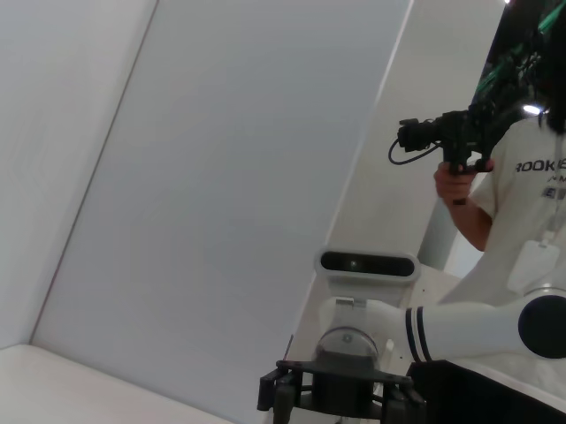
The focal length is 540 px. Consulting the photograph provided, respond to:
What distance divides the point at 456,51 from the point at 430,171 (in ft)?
1.425

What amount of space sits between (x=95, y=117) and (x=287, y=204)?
1.028 feet

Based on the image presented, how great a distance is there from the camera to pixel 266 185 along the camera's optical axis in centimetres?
84.0

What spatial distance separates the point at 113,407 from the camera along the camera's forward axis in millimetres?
724

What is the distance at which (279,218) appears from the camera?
835 millimetres

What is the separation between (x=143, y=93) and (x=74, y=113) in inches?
5.83

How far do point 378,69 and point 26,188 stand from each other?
21.06 inches

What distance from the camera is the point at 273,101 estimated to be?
0.848 metres

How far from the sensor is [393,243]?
5.937 feet

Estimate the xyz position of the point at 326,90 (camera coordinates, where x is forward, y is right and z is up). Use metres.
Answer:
(0.844, 0.077, 0.195)

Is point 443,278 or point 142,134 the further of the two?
point 443,278

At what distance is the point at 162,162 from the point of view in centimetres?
85.1

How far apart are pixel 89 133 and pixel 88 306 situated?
0.267 m

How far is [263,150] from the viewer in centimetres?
84.3

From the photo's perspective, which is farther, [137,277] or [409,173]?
[409,173]

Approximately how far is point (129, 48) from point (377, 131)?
3.911ft

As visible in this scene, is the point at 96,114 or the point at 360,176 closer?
the point at 96,114

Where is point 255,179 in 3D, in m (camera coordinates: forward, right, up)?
(0.841, -0.035, 0.055)

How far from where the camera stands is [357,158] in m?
0.842

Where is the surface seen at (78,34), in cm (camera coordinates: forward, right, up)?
(68.1, -24.9, 22.7)

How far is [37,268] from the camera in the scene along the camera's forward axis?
30.94 inches
